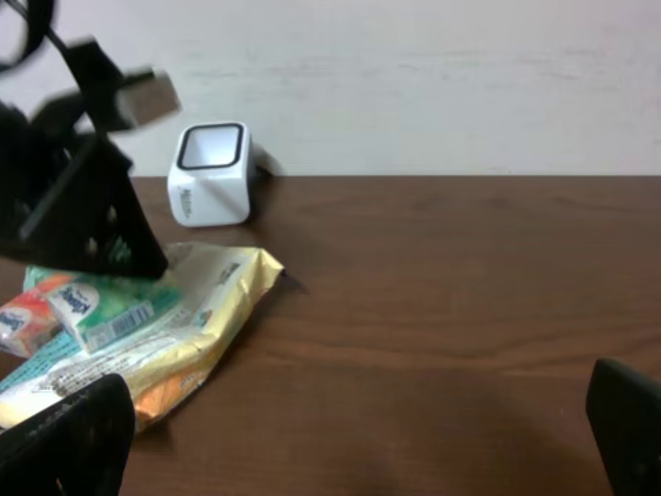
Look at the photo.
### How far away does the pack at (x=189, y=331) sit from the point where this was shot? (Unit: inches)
12.2

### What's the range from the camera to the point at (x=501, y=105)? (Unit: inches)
20.4

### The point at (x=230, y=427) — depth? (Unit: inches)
11.2

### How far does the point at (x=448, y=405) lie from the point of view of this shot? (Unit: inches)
11.0

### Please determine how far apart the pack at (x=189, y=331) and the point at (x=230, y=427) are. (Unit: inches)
2.8

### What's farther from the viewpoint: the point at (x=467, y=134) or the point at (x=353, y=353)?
point at (x=467, y=134)

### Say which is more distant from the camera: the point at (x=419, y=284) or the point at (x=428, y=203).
point at (x=428, y=203)

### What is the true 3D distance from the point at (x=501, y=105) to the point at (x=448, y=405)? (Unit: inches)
15.1

